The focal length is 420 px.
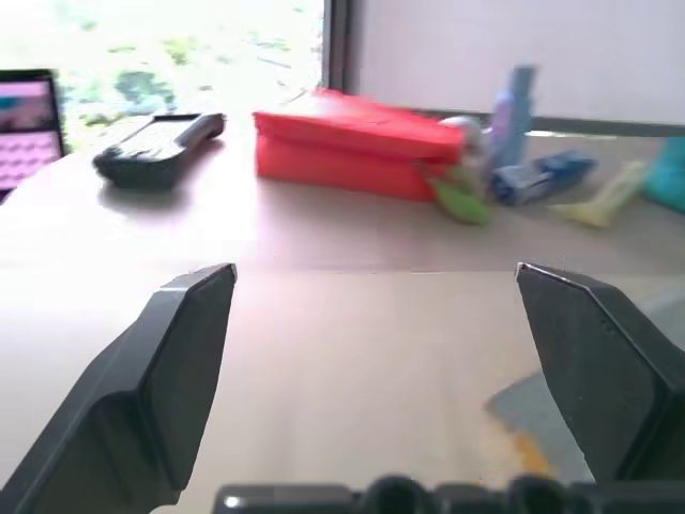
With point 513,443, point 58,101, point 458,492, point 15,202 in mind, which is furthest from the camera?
point 58,101

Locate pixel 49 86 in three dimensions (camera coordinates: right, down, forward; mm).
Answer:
(-494, -293, 700)

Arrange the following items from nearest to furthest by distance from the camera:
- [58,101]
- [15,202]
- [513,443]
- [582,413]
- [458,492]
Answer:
1. [458,492]
2. [582,413]
3. [513,443]
4. [15,202]
5. [58,101]

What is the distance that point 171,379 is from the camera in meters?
0.068

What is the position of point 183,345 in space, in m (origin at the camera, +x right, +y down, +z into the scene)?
(-0.027, 0.015, 0.072)

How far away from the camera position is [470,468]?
180 millimetres

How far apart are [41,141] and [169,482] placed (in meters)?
0.857

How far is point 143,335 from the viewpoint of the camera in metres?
0.068

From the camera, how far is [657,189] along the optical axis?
422 mm

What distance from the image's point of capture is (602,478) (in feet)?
0.232

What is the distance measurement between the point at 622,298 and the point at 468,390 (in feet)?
0.498

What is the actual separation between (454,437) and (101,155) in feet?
1.374

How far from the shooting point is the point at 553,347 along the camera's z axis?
8.8cm

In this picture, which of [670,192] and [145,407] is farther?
[670,192]

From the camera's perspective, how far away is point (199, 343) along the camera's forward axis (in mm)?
80

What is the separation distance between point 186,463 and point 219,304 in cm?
3.3

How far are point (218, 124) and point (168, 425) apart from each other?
1.749 feet

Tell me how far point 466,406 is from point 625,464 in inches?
5.82

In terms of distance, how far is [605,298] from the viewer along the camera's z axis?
0.250 feet

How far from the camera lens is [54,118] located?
717 millimetres

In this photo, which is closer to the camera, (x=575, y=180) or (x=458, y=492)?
(x=458, y=492)

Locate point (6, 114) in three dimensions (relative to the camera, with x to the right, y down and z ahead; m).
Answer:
(-0.568, -0.246, 0.702)

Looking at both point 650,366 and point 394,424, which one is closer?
point 650,366
